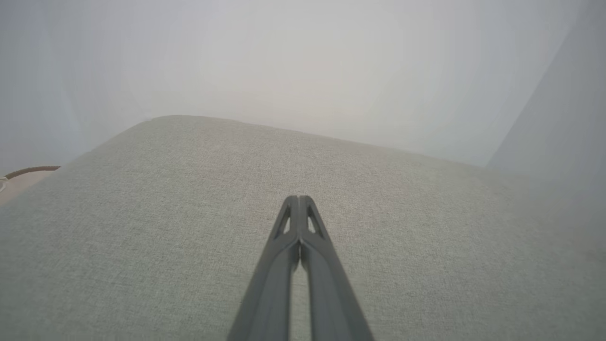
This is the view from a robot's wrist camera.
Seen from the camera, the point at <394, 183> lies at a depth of 36.8 cm.
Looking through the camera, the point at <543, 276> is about 25.9 cm away.
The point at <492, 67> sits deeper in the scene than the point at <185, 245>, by 40.1 cm.
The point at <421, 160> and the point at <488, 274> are 25.8 cm apart.
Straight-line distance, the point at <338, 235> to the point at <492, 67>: 70.7 cm.
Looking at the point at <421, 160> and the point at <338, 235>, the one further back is the point at <421, 160>.
